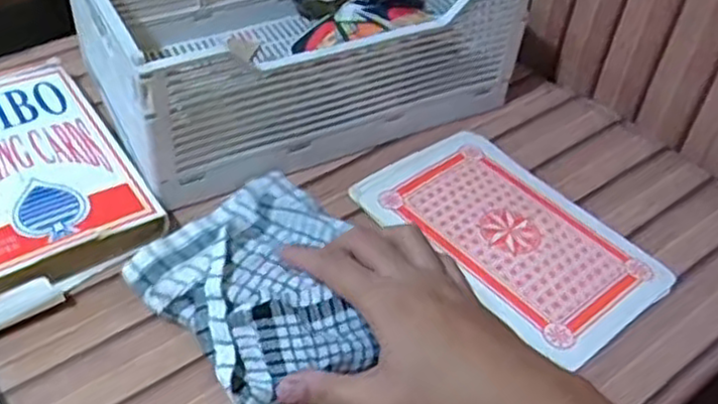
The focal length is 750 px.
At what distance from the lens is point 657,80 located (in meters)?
0.59

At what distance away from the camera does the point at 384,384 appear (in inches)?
15.72

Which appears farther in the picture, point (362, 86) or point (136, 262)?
point (362, 86)

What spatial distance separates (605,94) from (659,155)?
66mm

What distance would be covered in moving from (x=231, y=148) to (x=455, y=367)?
8.62 inches

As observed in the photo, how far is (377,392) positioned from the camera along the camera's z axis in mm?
399

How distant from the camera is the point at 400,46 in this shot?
1.780ft

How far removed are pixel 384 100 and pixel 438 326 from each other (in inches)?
8.42

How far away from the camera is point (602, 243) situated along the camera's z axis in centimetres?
52.1

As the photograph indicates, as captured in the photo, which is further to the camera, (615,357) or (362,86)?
(362,86)

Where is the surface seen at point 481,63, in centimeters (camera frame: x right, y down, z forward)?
(9.6, -10.9, 58.9)

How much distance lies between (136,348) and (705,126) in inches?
17.41

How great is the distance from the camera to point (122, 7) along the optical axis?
2.017 ft

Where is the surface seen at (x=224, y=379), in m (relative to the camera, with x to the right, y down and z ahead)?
(-0.075, 0.098, 0.414)

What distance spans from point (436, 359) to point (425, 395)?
0.75 inches

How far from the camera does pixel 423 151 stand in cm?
57.7

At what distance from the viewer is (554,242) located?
20.43 inches

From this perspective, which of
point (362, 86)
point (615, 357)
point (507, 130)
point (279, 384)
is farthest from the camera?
point (507, 130)

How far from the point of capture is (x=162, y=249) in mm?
462

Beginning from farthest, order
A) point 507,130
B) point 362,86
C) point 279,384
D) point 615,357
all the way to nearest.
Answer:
point 507,130 → point 362,86 → point 615,357 → point 279,384

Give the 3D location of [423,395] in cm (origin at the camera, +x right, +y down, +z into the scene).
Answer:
(3.2, 9.9, 39.4)

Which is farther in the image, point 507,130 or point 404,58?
point 507,130

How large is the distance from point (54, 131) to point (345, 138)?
8.32 inches
